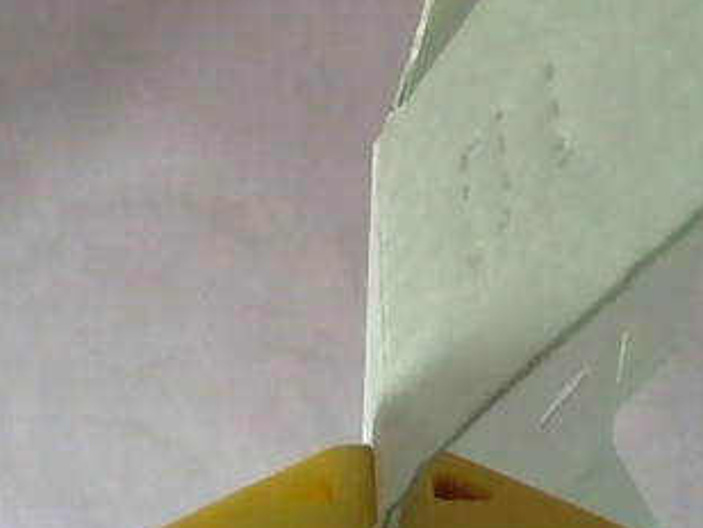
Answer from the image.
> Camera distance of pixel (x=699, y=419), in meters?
Roughly 0.360 meters.
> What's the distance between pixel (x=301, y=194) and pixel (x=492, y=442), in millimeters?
Straight line: 137 millimeters.
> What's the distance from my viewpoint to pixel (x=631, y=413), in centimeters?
36.9 centimeters from the camera.
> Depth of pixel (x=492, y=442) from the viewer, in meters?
0.382 meters from the camera.
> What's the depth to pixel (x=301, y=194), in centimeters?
I'd say 41.3 centimeters.
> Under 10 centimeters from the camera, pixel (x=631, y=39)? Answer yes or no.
Yes.
